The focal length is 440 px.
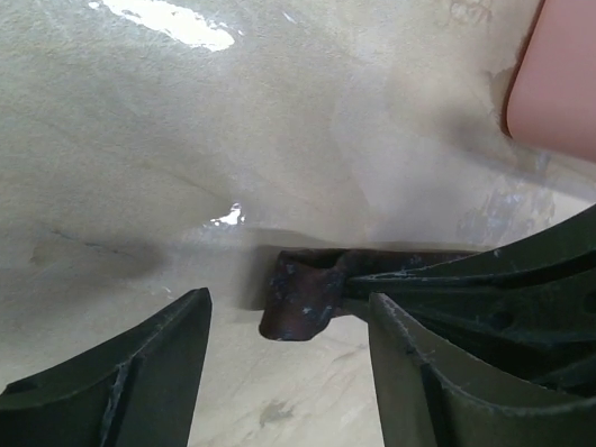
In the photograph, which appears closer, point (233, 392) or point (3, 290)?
point (3, 290)

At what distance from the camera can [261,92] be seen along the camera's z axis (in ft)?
0.527

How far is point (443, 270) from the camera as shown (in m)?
0.181

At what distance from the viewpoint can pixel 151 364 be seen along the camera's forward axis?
0.303ft

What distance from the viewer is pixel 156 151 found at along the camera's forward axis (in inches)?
5.77

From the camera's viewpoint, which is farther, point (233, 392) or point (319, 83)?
point (233, 392)

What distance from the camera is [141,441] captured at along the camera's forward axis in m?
0.087

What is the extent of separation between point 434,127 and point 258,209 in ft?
0.345

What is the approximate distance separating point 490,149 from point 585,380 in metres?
0.150

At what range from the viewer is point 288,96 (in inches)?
6.59

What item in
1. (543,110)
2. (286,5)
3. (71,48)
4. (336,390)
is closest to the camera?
(71,48)

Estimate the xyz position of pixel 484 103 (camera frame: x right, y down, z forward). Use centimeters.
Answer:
(10.3, -6.6, 23.8)

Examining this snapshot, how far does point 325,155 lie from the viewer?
0.616 ft

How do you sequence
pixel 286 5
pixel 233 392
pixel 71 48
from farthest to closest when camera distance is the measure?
1. pixel 233 392
2. pixel 286 5
3. pixel 71 48

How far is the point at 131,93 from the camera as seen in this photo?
0.447 feet

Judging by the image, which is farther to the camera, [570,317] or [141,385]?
[570,317]

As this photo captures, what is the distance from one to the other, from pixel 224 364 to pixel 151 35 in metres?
0.135

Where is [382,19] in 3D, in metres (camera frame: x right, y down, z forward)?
(0.035, -0.084, 0.180)

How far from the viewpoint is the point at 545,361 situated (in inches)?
5.93

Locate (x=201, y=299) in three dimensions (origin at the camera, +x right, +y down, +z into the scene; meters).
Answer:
(-0.030, 0.024, 0.137)

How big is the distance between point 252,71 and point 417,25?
85 mm

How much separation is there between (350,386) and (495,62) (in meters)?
0.200
